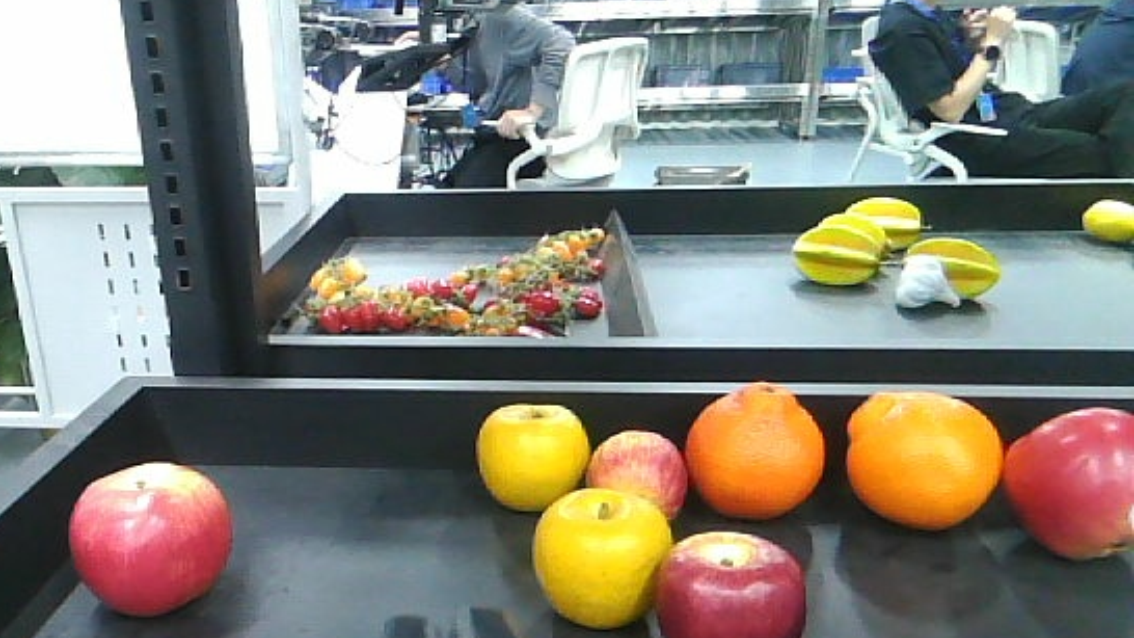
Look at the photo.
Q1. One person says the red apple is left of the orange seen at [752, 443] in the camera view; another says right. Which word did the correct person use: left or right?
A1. left

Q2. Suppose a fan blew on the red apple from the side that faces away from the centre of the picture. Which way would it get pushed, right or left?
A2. right

